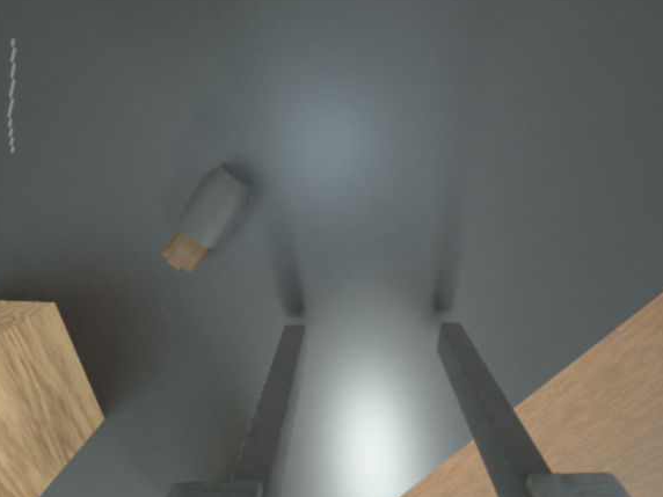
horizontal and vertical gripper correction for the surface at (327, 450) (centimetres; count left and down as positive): (2.4, 8.9)
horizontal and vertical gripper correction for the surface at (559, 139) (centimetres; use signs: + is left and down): (-6.7, -8.1)
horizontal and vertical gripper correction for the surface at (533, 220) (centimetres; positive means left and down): (-6.5, -5.1)
